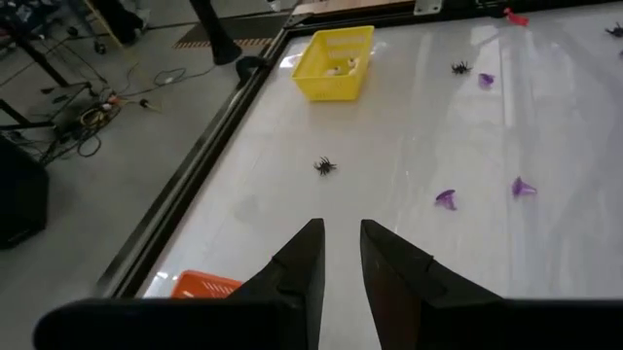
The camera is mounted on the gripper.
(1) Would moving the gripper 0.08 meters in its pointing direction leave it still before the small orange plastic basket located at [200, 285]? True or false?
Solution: True
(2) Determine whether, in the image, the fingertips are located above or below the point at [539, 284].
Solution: Above
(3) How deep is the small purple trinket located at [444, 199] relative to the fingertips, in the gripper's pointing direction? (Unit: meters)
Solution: 0.239 meters
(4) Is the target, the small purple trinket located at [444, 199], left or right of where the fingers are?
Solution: Right
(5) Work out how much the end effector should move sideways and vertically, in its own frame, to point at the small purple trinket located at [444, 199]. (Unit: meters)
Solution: Right 0.140 meters / down 0.093 meters
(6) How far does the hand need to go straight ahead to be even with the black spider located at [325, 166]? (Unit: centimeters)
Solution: 32.9 centimeters
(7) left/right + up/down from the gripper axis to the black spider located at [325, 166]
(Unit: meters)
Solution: Right 0.005 meters / down 0.082 meters
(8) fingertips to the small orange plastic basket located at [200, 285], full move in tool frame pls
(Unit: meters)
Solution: Left 0.132 meters / down 0.165 meters / forward 0.177 meters
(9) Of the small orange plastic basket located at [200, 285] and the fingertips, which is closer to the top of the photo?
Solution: The fingertips
